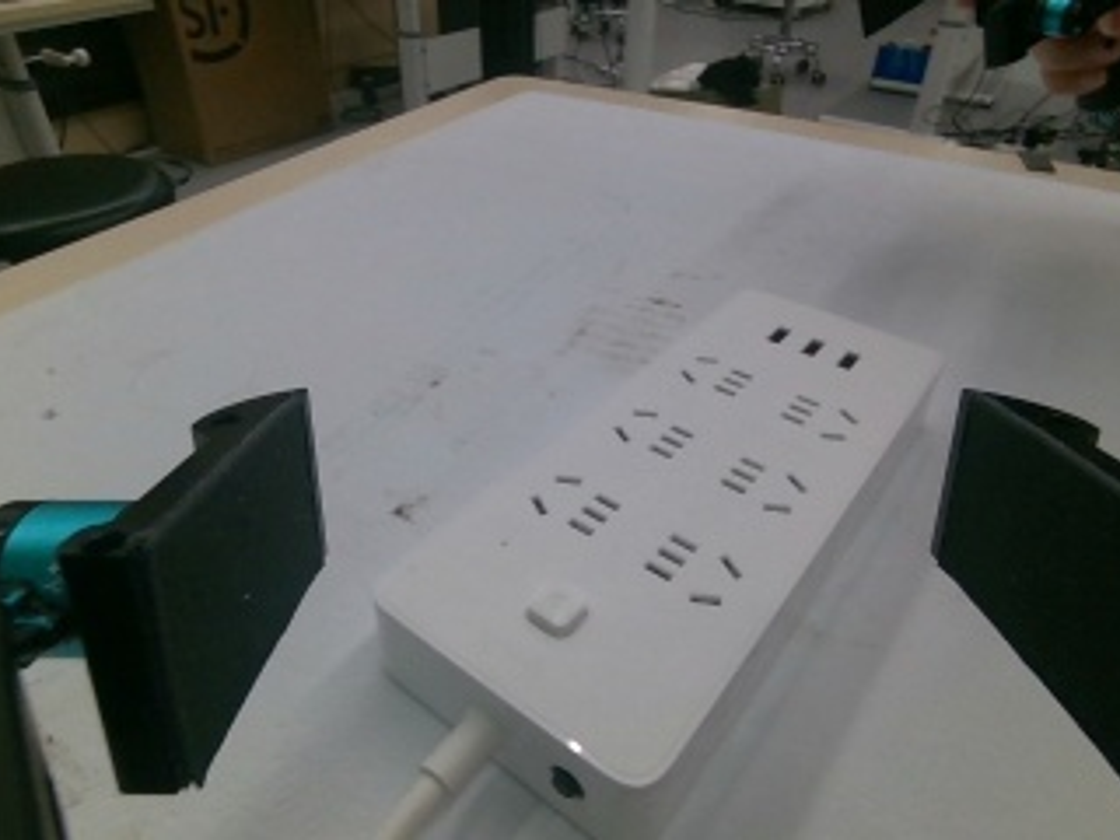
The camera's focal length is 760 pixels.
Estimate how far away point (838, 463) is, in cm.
23.7
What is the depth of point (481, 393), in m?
0.31
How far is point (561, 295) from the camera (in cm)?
38.0
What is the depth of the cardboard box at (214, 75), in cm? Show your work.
Actual size: about 57.8 cm
Edges: (146, 93), (319, 50)
Apparent size = sqrt((319 - 146)^2 + (93 - 50)^2) = 178 px
Depth = focal length * actual size / apparent size = 760 * 57.8 / 178 = 246.8 cm
